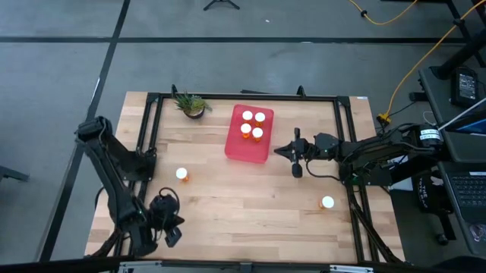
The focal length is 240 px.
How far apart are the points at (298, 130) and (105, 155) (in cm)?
65.0
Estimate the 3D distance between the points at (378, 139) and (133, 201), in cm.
75.0
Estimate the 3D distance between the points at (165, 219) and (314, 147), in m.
0.56
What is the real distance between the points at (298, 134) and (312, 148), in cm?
7.5
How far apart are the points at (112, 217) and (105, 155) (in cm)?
16.2
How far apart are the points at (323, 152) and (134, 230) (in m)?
0.63
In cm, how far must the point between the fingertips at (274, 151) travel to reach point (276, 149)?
1.2
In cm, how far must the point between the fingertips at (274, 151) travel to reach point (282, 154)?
3.4
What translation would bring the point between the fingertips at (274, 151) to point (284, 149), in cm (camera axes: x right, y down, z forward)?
3.6, -1.0, -1.8
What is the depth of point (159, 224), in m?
0.74
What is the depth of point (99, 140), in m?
0.64
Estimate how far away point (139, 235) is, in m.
0.64
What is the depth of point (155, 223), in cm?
73.0
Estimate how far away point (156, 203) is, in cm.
81.5
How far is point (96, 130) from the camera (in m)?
0.68
